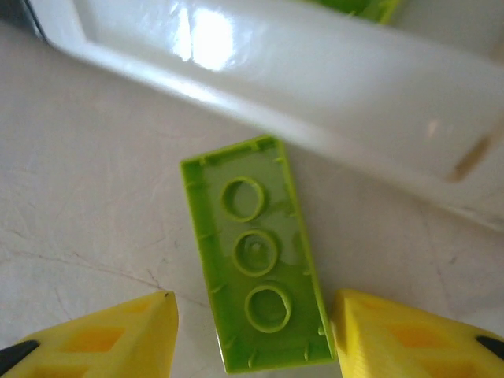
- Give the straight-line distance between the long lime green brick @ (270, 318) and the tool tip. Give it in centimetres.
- My estimate: 0.6 centimetres.
